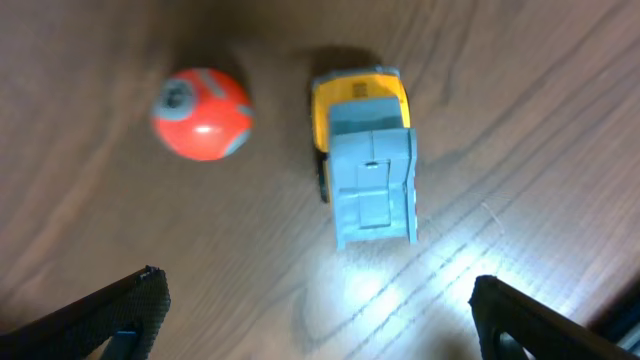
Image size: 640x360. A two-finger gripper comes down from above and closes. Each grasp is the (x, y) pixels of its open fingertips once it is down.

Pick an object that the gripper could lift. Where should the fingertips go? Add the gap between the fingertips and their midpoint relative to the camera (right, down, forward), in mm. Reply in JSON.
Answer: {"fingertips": [[209, 53], [214, 172]], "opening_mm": 77, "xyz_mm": [-69, -42, 213]}

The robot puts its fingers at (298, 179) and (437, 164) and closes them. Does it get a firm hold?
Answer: Yes

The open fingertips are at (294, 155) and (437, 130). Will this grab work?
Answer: Yes

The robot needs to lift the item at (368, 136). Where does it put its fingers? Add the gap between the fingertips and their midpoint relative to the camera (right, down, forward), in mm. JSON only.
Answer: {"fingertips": [[311, 177], [424, 164]], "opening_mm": 68, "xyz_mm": [30, -4, 196]}

